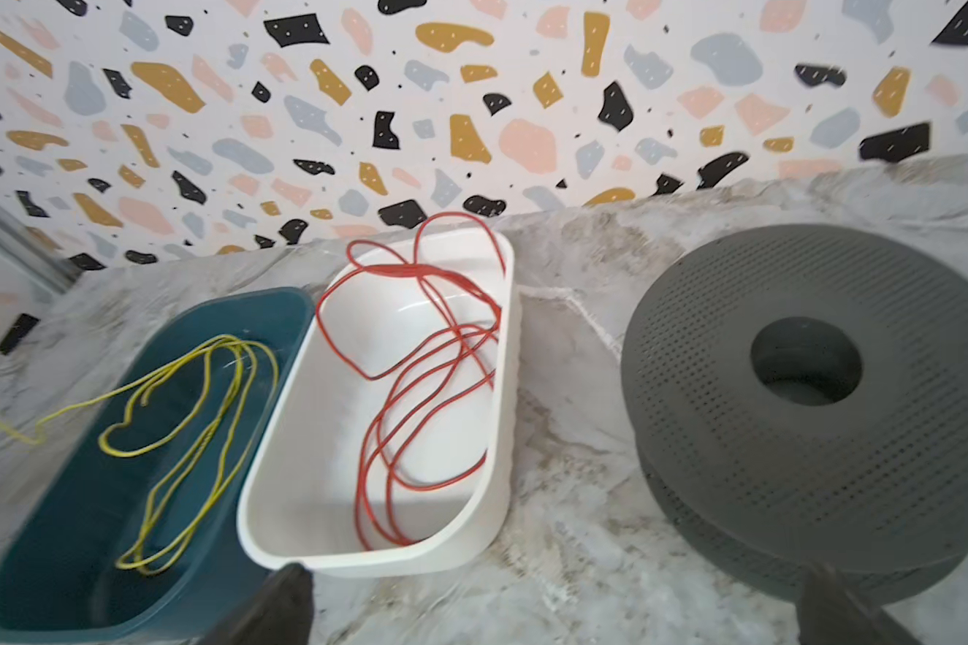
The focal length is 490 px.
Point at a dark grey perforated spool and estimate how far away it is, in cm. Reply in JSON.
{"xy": [928, 419], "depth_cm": 22.9}
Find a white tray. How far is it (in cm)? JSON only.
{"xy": [367, 563], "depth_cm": 25.3}
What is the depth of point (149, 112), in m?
0.506
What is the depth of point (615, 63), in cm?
42.4
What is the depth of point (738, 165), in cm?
47.6
